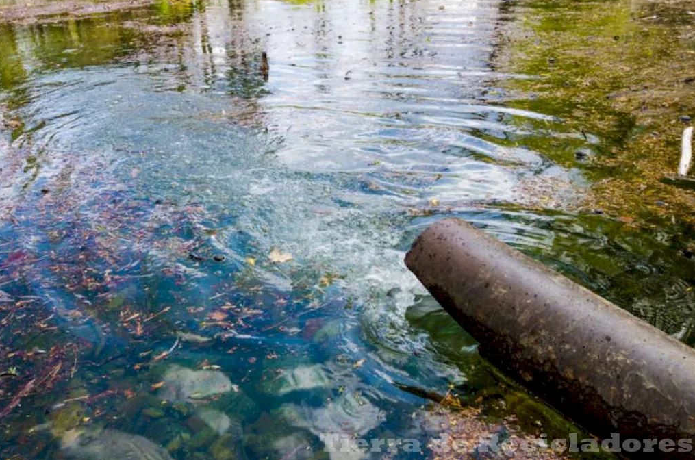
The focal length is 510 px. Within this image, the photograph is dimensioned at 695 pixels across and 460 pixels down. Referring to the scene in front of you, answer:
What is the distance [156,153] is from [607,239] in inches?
210

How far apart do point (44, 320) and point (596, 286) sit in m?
4.12

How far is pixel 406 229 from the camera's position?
15.9 ft

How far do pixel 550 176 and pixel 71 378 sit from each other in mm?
5048

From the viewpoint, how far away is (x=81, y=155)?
6.71m

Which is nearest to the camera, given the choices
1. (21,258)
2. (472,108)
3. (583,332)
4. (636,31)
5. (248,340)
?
(583,332)

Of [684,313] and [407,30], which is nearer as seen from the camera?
[684,313]

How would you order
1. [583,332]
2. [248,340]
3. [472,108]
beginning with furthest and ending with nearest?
[472,108] → [248,340] → [583,332]

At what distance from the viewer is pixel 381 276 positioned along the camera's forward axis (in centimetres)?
420

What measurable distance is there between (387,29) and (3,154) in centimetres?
1129

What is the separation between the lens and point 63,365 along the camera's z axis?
3.34m

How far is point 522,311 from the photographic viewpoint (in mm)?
2770

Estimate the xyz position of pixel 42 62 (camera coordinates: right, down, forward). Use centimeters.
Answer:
(-713, -392, 1204)

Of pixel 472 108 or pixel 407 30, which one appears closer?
pixel 472 108

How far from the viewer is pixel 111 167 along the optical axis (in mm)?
6248

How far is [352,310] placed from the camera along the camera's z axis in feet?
12.6

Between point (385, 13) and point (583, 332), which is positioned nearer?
point (583, 332)

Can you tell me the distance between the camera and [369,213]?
513 centimetres

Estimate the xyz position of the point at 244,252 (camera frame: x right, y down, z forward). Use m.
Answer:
(-0.90, 0.20, 4.52)

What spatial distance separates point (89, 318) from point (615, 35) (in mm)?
13726

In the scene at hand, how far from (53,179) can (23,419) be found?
3.82 m

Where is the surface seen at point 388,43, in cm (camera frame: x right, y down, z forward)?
(105, -479, 1321)

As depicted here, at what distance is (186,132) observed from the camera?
7.38 metres
